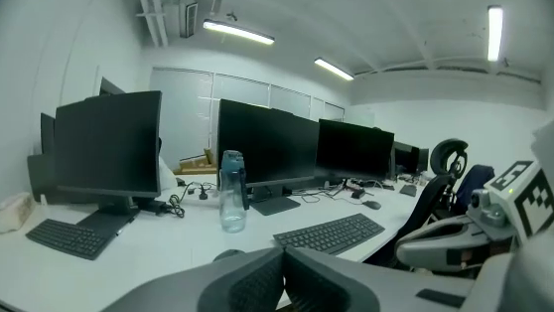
Input: how wide the bottle at pixel <233, 201> is?
Output: Best guess: 3.1 inches.
Input: How far is the bottle at pixel <233, 201> from where the picture was taken?
Output: Depth: 17.2 inches.
